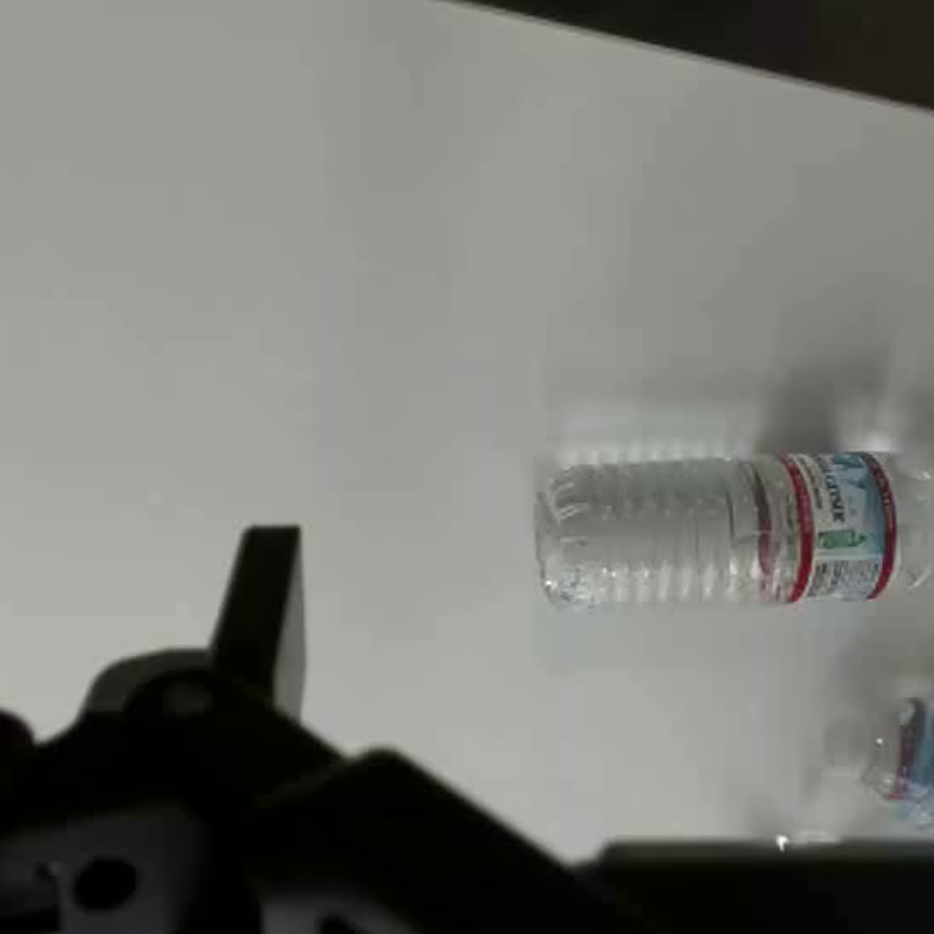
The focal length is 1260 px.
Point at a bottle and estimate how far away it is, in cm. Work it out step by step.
Position in the image: (780, 528)
Edges: (766, 454), (769, 602)
Apparent span = √((769 − 766)² + (602 − 454)²) = 148 px
Physical span ≈ 6.2 cm
Distance from the camera = focal length × physical span / apparent span = 1260 × 6.2 / 148 = 52.8 cm
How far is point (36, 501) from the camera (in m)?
0.54
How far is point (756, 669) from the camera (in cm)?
59.6
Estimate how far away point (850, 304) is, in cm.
55.1
